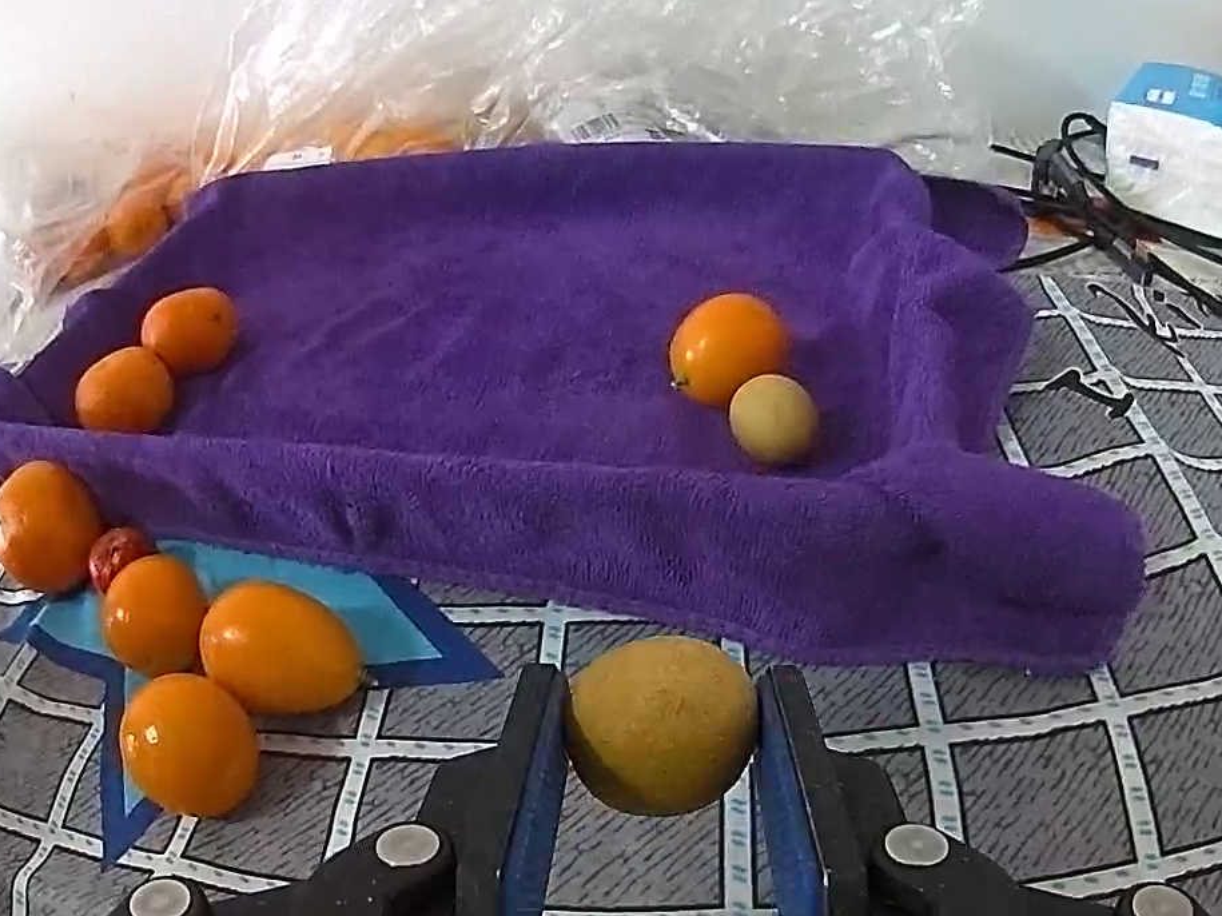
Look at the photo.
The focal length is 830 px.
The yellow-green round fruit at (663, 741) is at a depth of 10.1 centimetres.
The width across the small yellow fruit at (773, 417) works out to 2.6 centimetres.
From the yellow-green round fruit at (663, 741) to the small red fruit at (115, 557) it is 19.0 centimetres.
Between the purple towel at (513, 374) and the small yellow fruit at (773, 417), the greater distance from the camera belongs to the purple towel.
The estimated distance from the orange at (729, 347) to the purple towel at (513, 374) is 7.7 centimetres.
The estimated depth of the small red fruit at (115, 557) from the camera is 20.2 centimetres.
